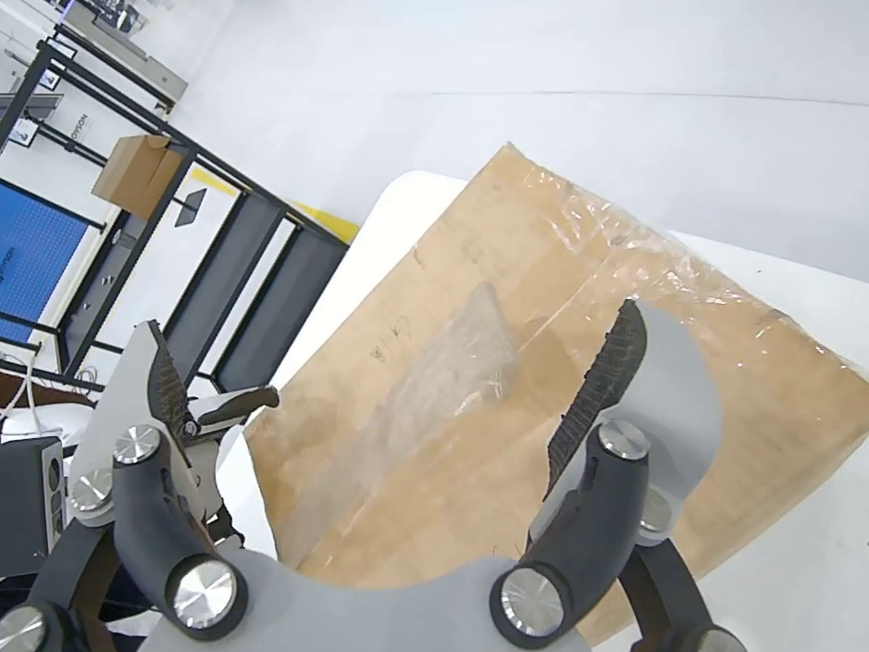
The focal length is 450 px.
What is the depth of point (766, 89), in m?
0.900
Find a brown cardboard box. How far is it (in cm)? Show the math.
Pixel: (140, 167)
Endpoints: (120, 206), (157, 135)
Apparent span = √((157 − 120)² + (206 − 135)²) = 80 px
Physical span ≈ 21.0 cm
Depth = focal length × physical span ÷ apparent span = 450 × 21.0 ÷ 80 = 118.1 cm
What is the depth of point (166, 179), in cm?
119.0
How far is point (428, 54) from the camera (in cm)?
177.4
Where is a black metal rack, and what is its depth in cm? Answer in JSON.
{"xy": [276, 313], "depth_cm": 164.2}
